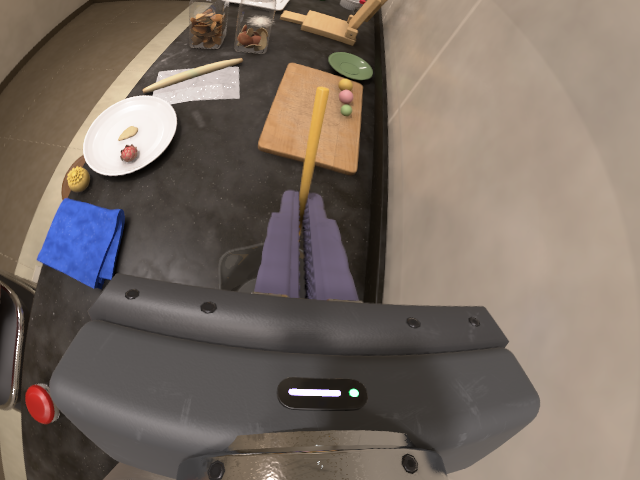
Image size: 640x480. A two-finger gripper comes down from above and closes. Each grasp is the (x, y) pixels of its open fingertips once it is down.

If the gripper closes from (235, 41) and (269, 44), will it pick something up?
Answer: Yes

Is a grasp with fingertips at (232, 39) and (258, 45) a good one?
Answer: Yes

